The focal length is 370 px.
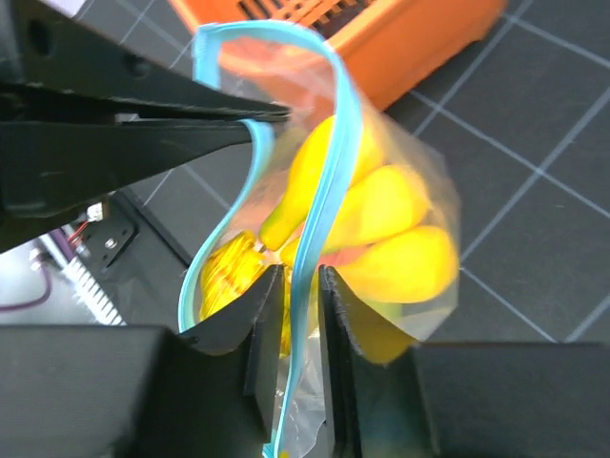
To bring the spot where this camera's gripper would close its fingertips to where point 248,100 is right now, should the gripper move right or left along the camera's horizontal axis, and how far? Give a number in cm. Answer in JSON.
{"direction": "left", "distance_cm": 2.1}

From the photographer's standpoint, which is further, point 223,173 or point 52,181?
point 223,173

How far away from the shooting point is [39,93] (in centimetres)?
9.6

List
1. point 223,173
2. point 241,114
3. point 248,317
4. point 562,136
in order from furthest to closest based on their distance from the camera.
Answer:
point 223,173, point 562,136, point 241,114, point 248,317

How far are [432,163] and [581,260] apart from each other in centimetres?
14.8

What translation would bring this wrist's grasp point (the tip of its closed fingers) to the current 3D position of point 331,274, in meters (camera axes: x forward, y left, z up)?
(-0.020, -0.011, 0.002)

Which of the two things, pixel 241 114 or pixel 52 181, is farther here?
pixel 241 114

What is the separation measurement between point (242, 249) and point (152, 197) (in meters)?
0.338

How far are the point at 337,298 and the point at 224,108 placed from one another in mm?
88

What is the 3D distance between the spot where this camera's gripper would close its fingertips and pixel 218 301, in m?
0.039

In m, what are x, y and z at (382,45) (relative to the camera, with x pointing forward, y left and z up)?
(0.252, -0.052, 0.124)

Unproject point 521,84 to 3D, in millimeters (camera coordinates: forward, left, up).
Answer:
(341, -199, 133)

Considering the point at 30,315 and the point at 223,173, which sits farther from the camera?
the point at 30,315

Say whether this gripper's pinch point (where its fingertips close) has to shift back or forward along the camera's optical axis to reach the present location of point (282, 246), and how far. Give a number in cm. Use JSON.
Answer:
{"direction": "forward", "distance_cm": 2.0}

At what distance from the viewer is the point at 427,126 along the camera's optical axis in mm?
363

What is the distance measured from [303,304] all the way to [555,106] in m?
0.323

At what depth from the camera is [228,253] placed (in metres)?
0.164

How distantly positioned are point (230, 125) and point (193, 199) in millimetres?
306

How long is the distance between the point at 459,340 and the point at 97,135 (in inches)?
12.56

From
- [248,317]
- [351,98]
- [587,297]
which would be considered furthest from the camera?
[587,297]

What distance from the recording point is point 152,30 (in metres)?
0.504

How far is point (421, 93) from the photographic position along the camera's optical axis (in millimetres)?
370

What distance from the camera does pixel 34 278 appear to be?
0.499 meters

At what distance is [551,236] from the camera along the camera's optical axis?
31.5cm

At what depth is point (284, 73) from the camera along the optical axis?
0.756ft

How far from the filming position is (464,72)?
1.180 feet

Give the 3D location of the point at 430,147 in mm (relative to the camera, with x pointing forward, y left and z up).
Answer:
(360, -120, 78)
